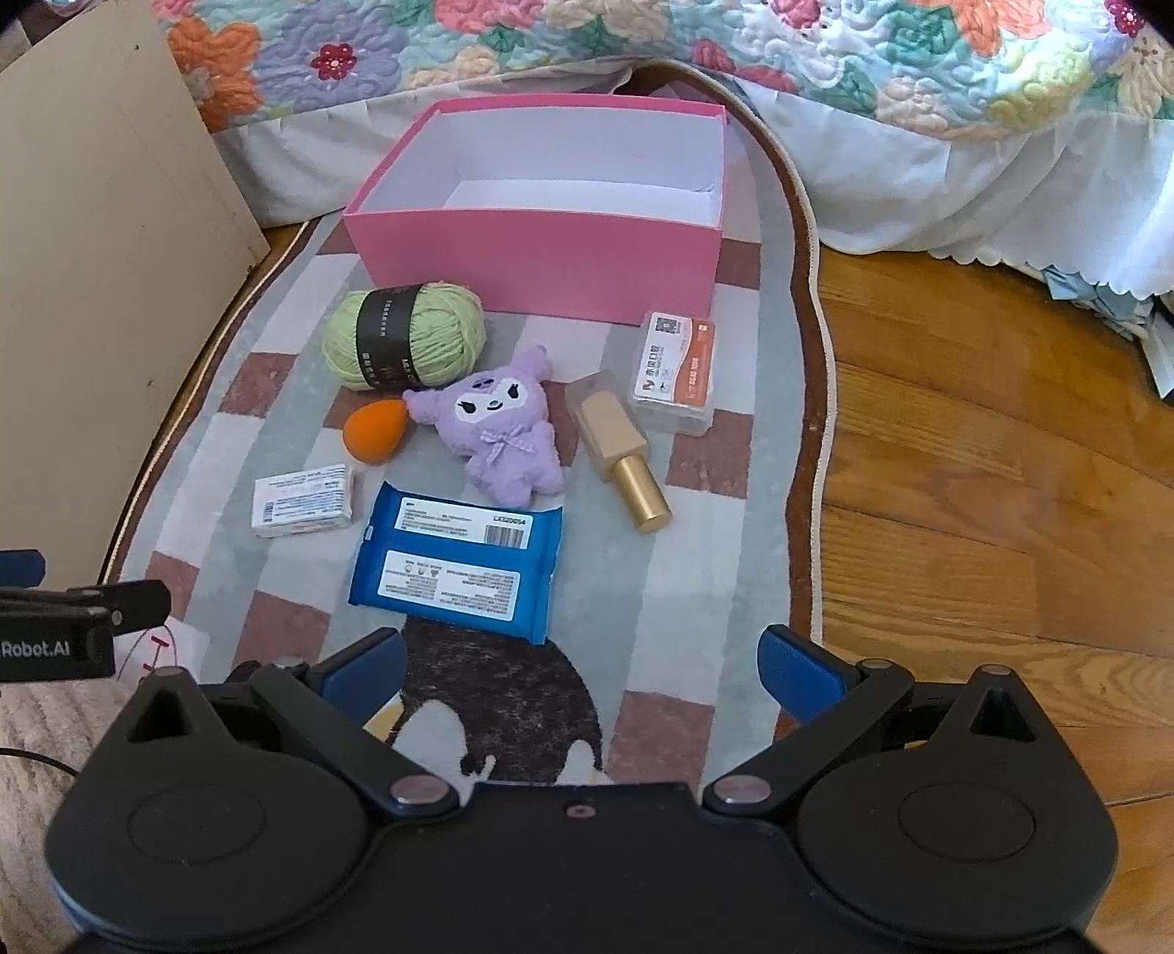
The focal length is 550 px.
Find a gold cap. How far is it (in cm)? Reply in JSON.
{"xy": [650, 511], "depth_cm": 32.5}
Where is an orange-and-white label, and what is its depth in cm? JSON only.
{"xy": [679, 346], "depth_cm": 36.3}
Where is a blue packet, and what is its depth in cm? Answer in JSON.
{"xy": [446, 561], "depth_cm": 32.9}
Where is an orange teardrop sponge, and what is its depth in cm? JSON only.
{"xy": [373, 432], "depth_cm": 35.2}
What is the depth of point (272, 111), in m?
0.399
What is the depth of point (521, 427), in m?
0.344
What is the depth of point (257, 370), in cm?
42.3
